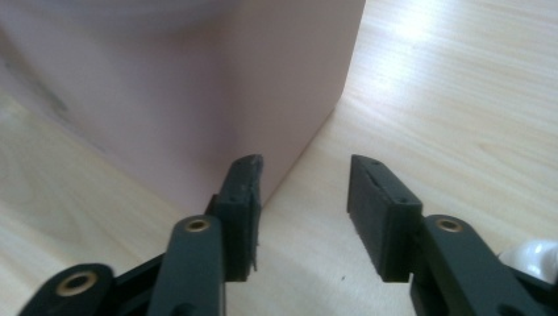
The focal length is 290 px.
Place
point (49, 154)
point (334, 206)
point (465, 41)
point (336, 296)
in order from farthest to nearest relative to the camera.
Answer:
1. point (465, 41)
2. point (49, 154)
3. point (334, 206)
4. point (336, 296)

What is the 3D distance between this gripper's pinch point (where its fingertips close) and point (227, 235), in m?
0.045

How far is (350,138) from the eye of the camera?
20.2 cm

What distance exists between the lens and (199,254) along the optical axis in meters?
0.060

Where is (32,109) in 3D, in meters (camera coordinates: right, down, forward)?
(-0.185, -0.037, 0.213)

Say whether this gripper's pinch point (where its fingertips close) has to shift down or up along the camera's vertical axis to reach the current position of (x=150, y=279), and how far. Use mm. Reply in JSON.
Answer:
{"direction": "down", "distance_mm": 19}

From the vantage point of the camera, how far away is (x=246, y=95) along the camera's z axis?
102 mm

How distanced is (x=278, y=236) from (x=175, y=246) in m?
0.107

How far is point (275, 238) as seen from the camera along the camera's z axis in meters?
0.163

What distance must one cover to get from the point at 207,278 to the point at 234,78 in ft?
0.203

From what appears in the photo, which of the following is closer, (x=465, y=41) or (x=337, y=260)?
(x=337, y=260)

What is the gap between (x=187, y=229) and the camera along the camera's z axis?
0.069 meters

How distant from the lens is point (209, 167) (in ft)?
0.324

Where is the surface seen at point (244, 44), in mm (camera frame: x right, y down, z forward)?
(-10, -35, 88)

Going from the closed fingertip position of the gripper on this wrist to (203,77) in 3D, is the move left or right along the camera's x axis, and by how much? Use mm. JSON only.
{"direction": "left", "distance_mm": 31}

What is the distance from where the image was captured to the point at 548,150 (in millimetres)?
194

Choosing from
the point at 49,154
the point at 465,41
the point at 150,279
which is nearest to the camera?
the point at 150,279

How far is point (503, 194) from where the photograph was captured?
17.6 cm

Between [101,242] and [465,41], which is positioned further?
[465,41]

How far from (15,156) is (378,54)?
0.297 m

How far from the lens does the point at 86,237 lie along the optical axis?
0.165 meters

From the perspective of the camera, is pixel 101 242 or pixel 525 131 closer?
pixel 101 242

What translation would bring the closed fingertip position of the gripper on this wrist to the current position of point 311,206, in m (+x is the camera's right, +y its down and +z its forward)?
(0.011, 0.021, 0.061)

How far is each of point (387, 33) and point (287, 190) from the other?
0.648 ft

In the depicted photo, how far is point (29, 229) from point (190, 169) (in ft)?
0.453

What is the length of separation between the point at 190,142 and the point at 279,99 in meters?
0.037

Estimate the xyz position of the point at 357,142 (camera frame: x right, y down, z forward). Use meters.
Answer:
(0.056, -0.011, 0.200)
